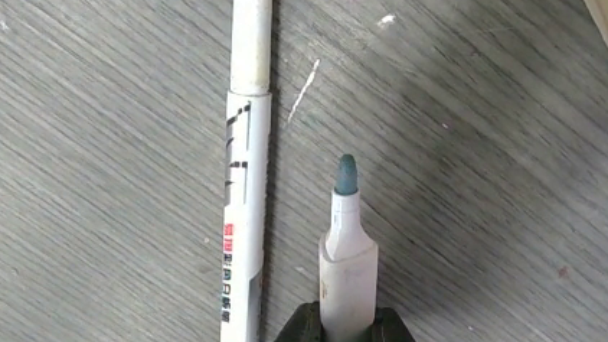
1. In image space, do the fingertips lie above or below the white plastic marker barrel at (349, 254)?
Below.
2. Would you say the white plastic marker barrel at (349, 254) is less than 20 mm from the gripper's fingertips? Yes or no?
No.
